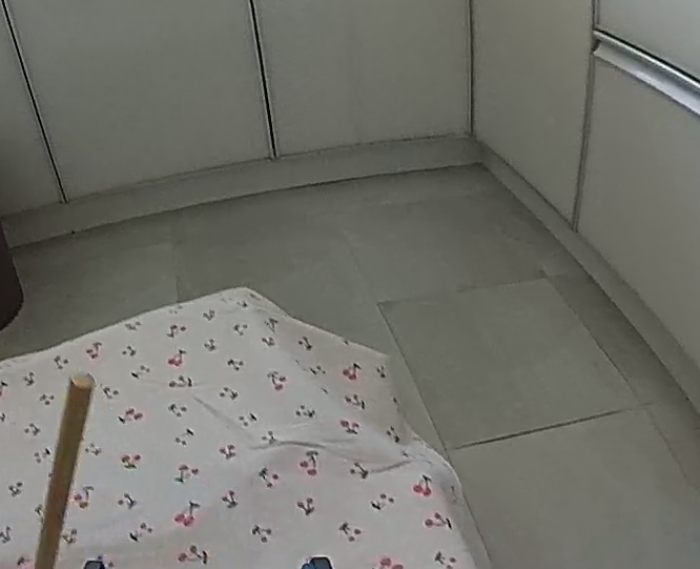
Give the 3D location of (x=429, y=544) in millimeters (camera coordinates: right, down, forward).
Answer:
(51, 149, 359)

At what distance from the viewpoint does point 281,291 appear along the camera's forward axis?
101.3 cm

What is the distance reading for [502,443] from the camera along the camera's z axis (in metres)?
0.75

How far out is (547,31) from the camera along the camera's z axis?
915 millimetres

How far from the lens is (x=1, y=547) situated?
0.34m

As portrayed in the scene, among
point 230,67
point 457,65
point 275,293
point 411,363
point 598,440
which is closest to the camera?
point 598,440

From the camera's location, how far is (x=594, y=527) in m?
0.65

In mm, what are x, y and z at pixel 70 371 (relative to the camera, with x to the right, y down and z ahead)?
(-220, 65, 476)

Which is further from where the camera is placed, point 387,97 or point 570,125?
point 387,97

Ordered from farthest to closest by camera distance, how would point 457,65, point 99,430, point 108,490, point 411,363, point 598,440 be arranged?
point 457,65, point 411,363, point 598,440, point 99,430, point 108,490

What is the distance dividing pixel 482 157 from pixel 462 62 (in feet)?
0.70

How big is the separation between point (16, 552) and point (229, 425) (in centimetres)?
16.7

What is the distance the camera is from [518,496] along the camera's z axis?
68.8cm

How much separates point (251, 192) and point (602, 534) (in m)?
0.88

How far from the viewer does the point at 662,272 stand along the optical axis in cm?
78.1

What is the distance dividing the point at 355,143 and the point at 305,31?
0.815 ft

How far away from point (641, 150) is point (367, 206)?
571mm

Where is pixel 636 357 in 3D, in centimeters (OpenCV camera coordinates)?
(42.1, 8.4, 87.7)

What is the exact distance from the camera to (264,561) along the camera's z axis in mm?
346

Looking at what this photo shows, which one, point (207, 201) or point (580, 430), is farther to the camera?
point (207, 201)

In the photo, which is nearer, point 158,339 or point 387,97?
point 158,339

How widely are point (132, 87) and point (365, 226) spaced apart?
1.552 ft

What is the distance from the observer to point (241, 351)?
1.605 feet
